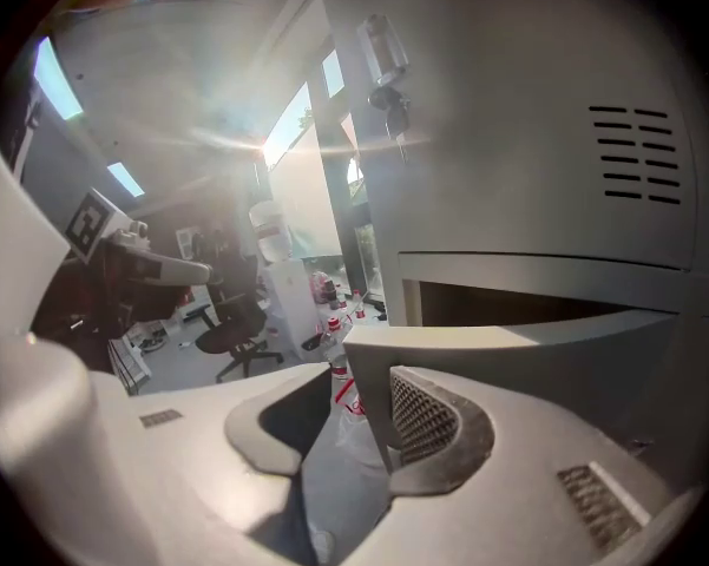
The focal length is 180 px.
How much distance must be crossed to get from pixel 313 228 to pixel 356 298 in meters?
1.006

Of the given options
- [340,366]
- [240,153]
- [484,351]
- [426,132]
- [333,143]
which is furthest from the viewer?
[240,153]

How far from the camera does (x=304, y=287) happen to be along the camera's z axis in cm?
140.5

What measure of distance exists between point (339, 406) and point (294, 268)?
40.56 inches

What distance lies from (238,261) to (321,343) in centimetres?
113.1

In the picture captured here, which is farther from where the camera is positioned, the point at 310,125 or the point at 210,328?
the point at 210,328

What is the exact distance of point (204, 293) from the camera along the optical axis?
5.179 feet

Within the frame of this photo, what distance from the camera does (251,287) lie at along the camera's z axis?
55.67 inches

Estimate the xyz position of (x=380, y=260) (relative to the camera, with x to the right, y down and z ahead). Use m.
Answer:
(0.031, -0.028, 0.210)

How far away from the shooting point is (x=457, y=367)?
0.323ft

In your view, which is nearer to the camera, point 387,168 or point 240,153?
point 387,168

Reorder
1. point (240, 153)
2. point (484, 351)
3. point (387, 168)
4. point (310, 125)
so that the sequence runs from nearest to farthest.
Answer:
1. point (484, 351)
2. point (387, 168)
3. point (310, 125)
4. point (240, 153)

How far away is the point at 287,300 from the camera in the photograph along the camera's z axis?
133.2 cm

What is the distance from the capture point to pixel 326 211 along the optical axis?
1.513 meters

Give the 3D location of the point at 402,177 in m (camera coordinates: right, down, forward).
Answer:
(0.045, -0.100, 0.149)

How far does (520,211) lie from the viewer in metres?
0.091

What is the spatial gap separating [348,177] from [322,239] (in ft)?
2.211

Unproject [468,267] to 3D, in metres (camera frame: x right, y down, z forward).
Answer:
(0.098, -0.014, 0.135)

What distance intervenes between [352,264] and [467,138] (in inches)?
50.29

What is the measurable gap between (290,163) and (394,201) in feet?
6.787

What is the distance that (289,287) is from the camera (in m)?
1.335

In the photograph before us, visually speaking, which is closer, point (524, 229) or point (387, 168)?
point (524, 229)

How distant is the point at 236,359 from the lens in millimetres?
1422
